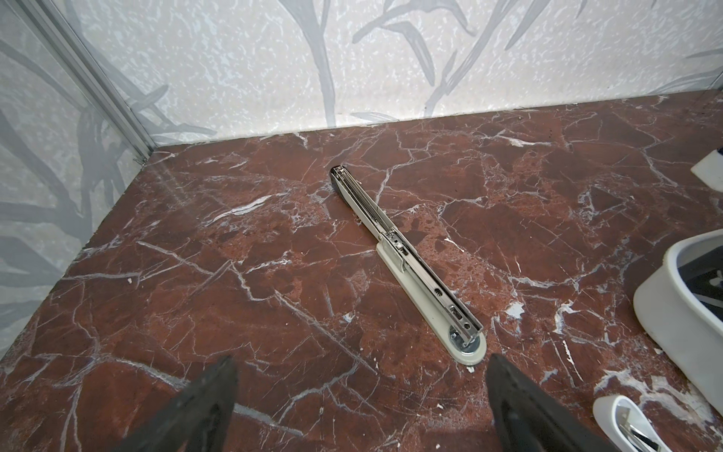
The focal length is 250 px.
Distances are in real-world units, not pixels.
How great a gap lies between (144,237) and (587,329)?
1.787 feet

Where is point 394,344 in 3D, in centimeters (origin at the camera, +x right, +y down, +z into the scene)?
(3.4, 11.1, 25.0)

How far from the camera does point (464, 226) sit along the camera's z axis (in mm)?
333

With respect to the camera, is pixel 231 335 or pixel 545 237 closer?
pixel 231 335

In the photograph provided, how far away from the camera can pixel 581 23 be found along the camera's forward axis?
0.44m

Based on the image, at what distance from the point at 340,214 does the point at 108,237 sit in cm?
33.6

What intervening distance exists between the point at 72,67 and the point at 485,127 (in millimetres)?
700

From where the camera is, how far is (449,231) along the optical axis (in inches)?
13.00

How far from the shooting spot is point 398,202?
367 millimetres

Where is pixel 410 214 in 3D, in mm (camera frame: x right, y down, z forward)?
(69, -13, 352)

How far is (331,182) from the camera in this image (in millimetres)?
391

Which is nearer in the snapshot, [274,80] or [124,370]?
[124,370]

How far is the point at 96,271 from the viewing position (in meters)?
0.33

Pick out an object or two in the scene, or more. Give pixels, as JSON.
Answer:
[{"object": "tray", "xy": [673, 313]}]

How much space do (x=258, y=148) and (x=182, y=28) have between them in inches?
7.88

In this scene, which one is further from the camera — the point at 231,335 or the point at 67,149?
the point at 67,149

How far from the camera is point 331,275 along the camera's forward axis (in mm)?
303

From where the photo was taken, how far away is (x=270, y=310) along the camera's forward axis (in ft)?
0.92
